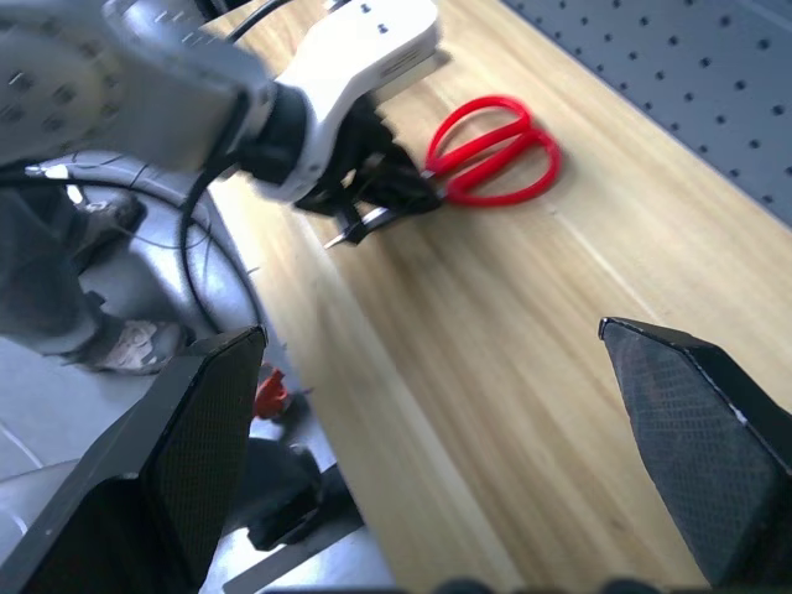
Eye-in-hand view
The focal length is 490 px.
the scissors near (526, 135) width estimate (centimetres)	8.3
